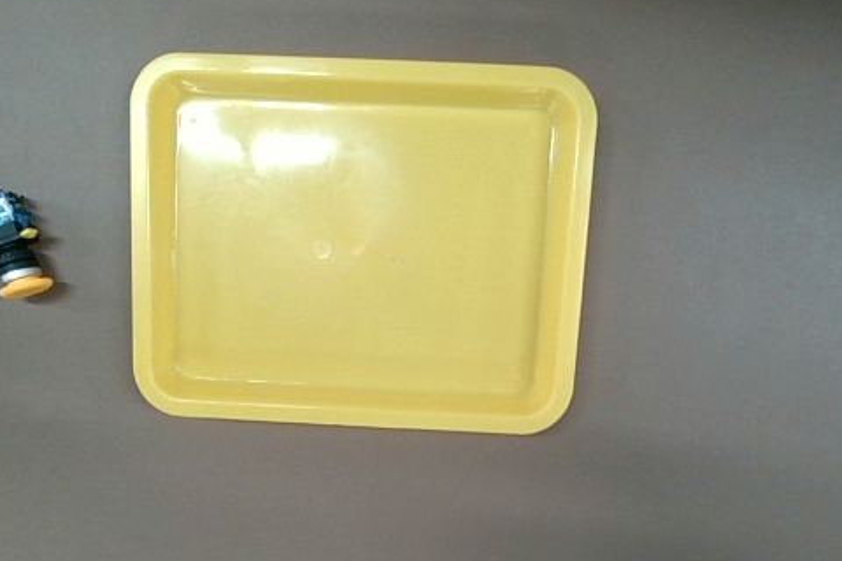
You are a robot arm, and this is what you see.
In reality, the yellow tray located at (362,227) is 13.1 inches wide.
